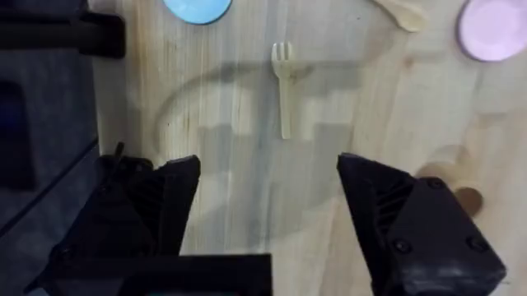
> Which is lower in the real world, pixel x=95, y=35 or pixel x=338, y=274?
pixel x=338, y=274
